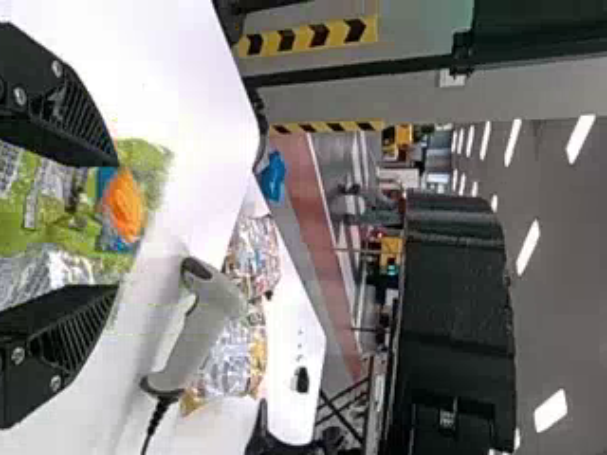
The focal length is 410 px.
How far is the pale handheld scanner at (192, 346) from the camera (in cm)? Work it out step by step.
Actual span ≈ 14.2 cm
Endpoints: (175, 398), (219, 271)
Span in the image = √((219 - 175)² + (398 - 271)²) = 134 px
Distance = focal length × actual span / span in the image = 410 × 14.2 / 134 = 43.4 cm
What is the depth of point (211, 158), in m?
0.563
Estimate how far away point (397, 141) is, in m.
10.372
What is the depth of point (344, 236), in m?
6.252
